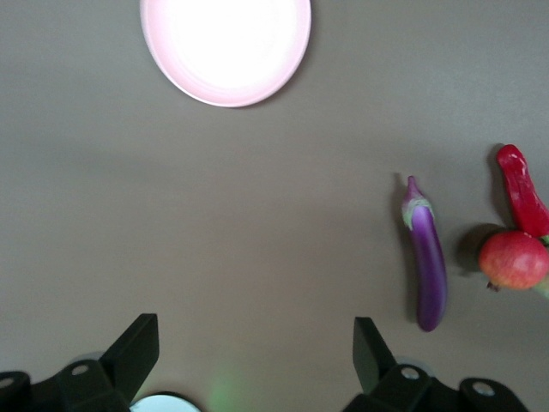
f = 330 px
Which thirds line would the long glossy purple eggplant have to cross the centre of the frame to reach: left or right?
Answer:
left
Leave the rightmost of the two items and take the other. Which one gets taken, the red chili pepper located at (530, 214) or the long glossy purple eggplant?
Answer:
the long glossy purple eggplant
If the two vertical halves of the frame changed places, would the red chili pepper located at (530, 214) be found to the right of the centre line?
Answer:
no
